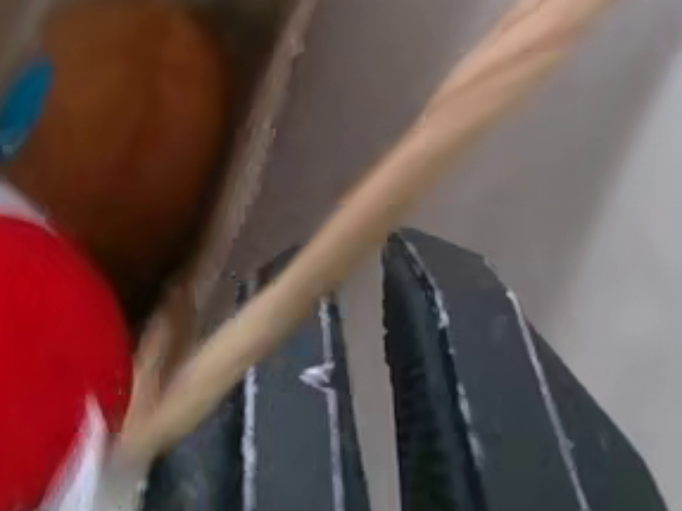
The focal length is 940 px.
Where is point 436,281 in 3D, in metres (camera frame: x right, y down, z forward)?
(0.008, 0.002, 0.079)

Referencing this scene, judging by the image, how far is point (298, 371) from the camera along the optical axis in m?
0.069

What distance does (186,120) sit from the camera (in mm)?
203

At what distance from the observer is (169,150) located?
202 mm

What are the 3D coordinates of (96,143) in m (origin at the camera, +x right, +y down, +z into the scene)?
(-0.053, -0.024, 0.200)

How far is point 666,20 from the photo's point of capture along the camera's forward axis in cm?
16.5

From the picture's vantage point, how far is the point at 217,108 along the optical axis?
0.210 metres

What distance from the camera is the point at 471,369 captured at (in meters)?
0.071

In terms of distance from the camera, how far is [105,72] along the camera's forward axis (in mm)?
202

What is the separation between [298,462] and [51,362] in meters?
0.083

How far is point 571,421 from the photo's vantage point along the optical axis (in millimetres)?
69

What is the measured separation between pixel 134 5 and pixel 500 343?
0.543 feet

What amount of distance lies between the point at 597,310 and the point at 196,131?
9.6 cm

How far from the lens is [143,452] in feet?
0.215

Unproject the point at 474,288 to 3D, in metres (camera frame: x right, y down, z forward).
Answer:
(0.011, 0.003, 0.078)
